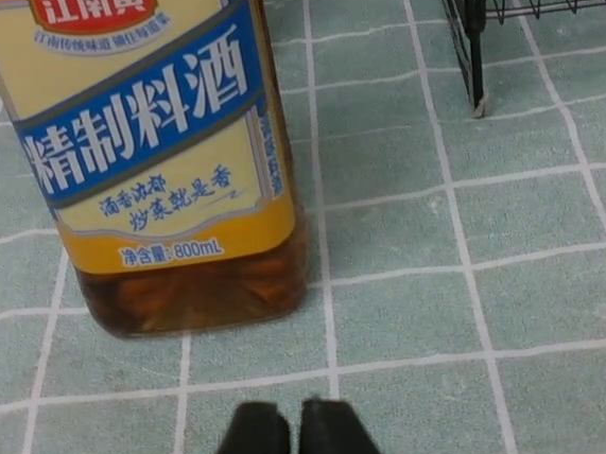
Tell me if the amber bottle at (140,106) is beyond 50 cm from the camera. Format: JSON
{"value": false}
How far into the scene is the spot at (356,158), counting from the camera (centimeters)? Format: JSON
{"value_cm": 37.9}
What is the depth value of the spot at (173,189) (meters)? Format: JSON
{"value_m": 0.276}
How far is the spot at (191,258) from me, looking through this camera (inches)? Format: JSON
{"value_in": 11.6}
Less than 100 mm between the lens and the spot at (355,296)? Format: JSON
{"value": false}
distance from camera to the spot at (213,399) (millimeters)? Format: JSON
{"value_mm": 298}
